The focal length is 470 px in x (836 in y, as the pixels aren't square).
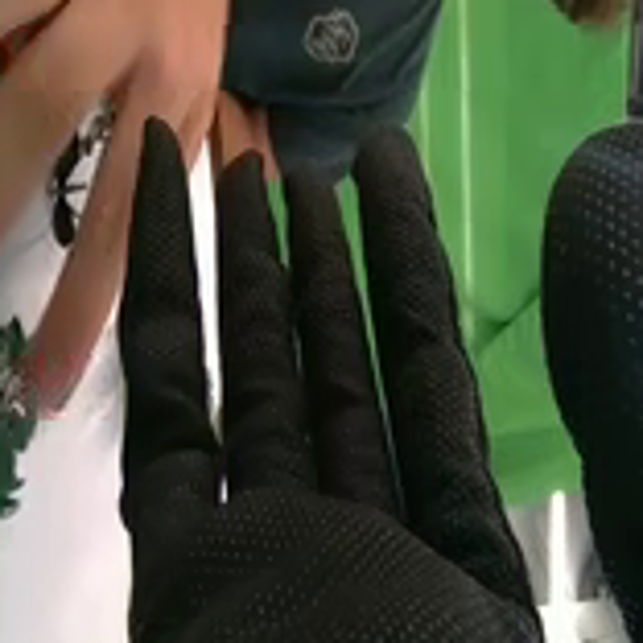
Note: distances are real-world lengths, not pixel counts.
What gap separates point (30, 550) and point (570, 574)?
11.128 feet

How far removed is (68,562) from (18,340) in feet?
0.213

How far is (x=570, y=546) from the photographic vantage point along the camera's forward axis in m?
2.989

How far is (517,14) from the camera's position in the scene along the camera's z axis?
133.3cm

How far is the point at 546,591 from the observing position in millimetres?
3133

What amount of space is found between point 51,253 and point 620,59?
1539mm

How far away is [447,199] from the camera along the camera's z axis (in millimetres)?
1389

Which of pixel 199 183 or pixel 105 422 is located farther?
pixel 199 183

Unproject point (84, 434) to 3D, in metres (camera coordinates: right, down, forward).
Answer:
(-0.120, 0.032, 0.234)

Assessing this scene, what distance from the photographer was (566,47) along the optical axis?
4.368 ft

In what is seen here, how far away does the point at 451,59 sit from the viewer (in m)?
1.355

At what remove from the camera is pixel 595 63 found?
1.330 m

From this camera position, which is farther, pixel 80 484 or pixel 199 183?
pixel 199 183

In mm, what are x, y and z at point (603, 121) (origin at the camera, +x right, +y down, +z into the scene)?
(819, -327, 1344)

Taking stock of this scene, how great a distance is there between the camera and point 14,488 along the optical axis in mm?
182

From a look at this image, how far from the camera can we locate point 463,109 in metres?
1.364

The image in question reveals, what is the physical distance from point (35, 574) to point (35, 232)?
8.3 centimetres

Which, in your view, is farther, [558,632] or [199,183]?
[558,632]

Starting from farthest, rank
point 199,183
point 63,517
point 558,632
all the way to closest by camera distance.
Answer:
point 558,632 > point 199,183 > point 63,517

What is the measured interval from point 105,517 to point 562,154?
141.8 centimetres

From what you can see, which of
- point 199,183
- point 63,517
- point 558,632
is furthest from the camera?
point 558,632

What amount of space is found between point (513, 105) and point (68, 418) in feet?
4.513

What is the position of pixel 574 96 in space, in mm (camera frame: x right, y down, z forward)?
(734, -367, 1341)
